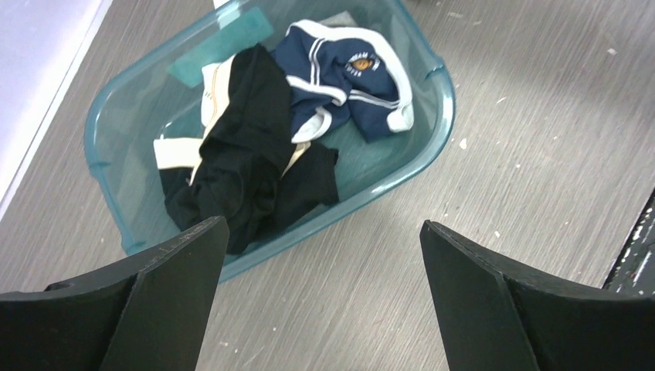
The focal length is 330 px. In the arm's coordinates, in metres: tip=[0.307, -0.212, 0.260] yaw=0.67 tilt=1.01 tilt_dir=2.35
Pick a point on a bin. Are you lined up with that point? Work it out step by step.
Bin: pixel (146, 104)
Going straight down, the gripper lands at: (360, 228)
Offset right in the picture ≈ -0.244 m
Offset up in the picture ≈ 0.144 m
Picture right, in the arm's axes = (cos(yaw), sin(yaw)) = (cos(0.67), sin(0.67)) = (0.784, 0.621)
Picture up, in the arm's axes = (-sin(yaw), cos(yaw)) = (-0.621, 0.784)
Move = offset right * picture right + offset up * picture up = -0.244 * (0.784, 0.621) + 0.144 * (-0.621, 0.784) = (-0.281, -0.039) m
New position = tip + move = (0.307, -0.212) + (-0.281, -0.039) = (0.026, -0.251) m
Length of the move = sqrt((-0.281)^2 + (-0.039)^2) = 0.284 m
Lined up (within 0.02 m)? 0.284 >= 0.02, so no
